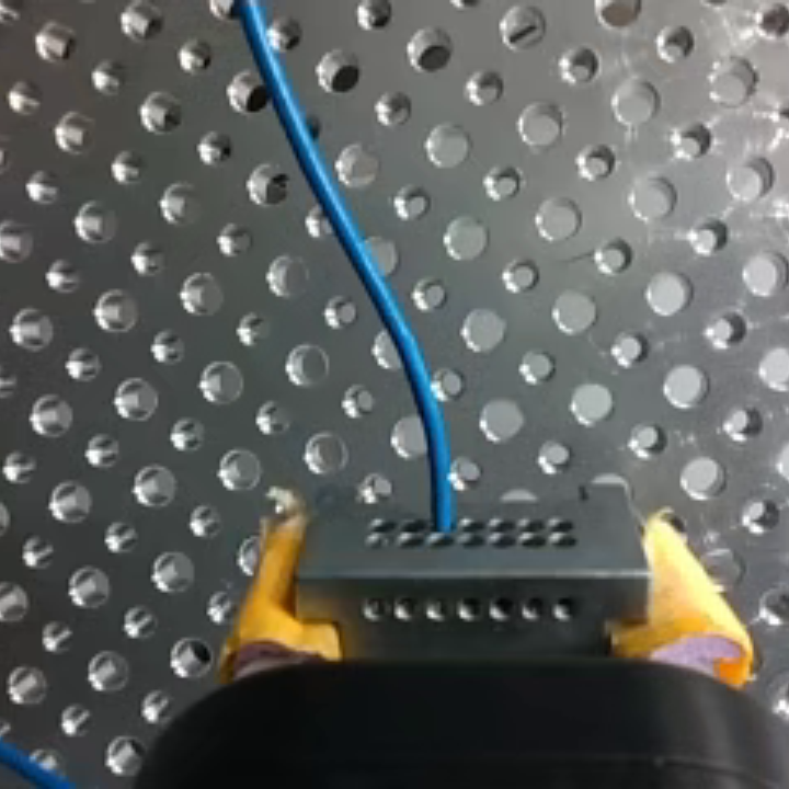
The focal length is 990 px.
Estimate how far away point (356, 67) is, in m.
0.214
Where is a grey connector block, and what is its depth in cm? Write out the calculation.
Location: (511, 586)
Edge pixels: (297, 576), (645, 571)
Span in the image = √((645 - 297)² + (576 - 571)²) = 348 px
Actual span ≈ 3.9 cm
Distance = focal length × actual span / span in the image = 990 × 3.9 / 348 = 11.1 cm
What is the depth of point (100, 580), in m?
0.228
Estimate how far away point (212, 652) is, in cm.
22.6
